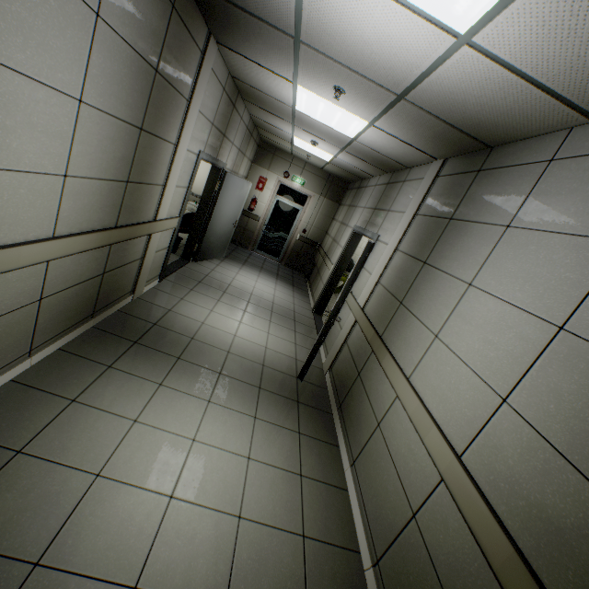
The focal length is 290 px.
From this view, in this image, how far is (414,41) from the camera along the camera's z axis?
1850mm

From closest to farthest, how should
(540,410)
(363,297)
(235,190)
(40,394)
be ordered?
(540,410) < (40,394) < (363,297) < (235,190)

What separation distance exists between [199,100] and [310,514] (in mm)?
4403

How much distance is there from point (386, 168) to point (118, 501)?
571 centimetres

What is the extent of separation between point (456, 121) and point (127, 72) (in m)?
2.68

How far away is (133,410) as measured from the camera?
2506 millimetres

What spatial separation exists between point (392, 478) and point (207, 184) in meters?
5.75

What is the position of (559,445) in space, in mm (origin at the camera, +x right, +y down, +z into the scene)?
(1201, 687, 1337)

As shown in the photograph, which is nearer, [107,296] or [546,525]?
[546,525]

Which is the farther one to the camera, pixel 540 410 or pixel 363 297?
pixel 363 297

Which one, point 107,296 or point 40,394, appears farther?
point 107,296

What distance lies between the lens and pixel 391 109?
9.59 feet

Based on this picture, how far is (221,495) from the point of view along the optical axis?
7.14ft

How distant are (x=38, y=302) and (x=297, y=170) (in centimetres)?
829

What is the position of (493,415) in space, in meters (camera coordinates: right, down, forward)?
(1.14, 0.69, 1.69)

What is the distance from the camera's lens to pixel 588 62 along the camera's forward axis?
4.71ft

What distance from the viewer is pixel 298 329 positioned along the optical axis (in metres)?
5.66

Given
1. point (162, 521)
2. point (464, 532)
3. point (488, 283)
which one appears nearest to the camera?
point (464, 532)

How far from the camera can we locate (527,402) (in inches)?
60.7

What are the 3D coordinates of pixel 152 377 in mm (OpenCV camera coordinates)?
(-1416, 830, 2934)

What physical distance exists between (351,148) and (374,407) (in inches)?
167

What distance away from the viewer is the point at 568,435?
1.32 m

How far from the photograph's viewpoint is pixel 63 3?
1526 mm
